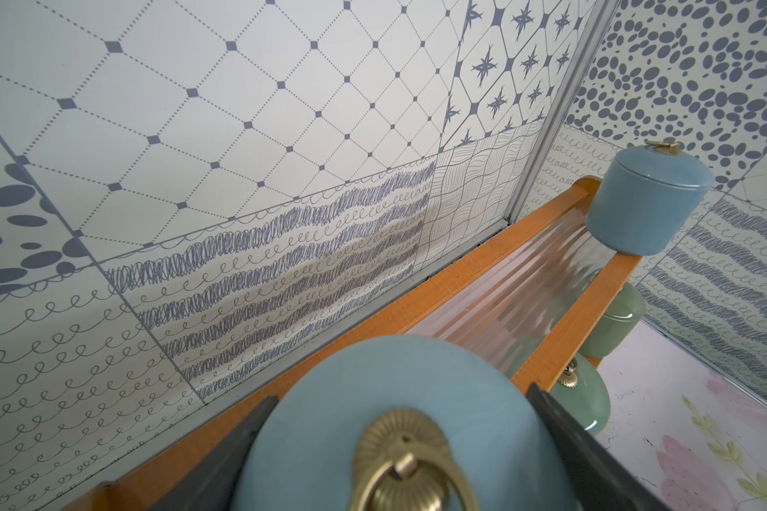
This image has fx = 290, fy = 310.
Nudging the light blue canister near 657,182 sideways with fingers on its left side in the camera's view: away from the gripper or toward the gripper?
away from the gripper
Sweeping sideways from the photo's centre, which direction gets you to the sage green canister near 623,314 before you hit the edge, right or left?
right
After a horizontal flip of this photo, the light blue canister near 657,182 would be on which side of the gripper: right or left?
left
